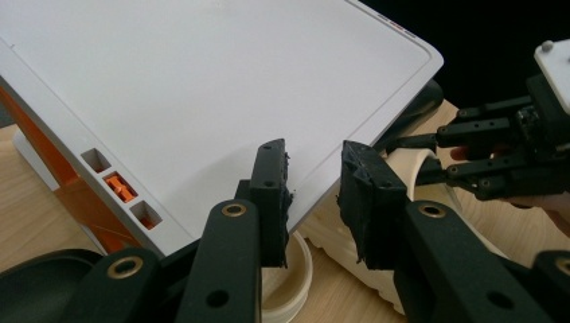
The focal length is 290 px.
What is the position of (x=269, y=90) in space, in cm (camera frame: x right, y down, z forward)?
(-0.7, -3.3, 13.6)

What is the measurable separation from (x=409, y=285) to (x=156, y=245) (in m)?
0.063

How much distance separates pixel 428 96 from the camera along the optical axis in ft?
1.450

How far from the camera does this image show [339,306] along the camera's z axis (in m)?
0.260

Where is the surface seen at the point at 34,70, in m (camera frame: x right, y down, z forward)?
(-0.087, -0.031, 0.100)

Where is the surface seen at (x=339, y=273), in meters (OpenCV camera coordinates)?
(0.052, 0.107, 0.278)

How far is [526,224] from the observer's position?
1.279 ft

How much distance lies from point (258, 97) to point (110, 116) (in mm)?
58

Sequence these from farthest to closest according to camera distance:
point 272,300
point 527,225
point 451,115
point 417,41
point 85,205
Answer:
point 451,115 > point 527,225 > point 417,41 > point 272,300 > point 85,205

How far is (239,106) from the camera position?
120mm

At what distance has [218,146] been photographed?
0.101 meters

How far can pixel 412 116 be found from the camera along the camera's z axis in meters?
0.415

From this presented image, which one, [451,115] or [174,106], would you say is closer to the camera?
[174,106]

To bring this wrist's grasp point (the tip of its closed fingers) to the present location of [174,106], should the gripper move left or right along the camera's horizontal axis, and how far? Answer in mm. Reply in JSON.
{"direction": "left", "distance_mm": 51}

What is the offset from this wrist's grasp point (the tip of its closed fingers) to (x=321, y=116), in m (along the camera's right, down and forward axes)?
(0.007, -0.023, 0.022)

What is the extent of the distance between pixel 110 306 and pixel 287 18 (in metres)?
0.189

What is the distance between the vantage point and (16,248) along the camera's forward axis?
22.1 centimetres

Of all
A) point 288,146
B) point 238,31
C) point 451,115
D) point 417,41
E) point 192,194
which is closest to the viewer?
point 192,194

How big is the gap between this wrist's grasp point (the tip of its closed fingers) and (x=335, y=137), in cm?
2.1

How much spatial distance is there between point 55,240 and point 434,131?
496mm

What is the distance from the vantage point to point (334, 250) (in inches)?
10.76

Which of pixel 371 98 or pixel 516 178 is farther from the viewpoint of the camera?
pixel 516 178

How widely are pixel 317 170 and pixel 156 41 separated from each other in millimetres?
99

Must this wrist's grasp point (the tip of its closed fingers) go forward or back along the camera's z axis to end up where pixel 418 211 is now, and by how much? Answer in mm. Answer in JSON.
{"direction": "back", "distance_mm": 43}

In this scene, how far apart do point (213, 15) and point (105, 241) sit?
14.6 centimetres

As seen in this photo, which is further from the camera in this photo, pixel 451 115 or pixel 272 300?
pixel 451 115

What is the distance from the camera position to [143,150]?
0.092 metres
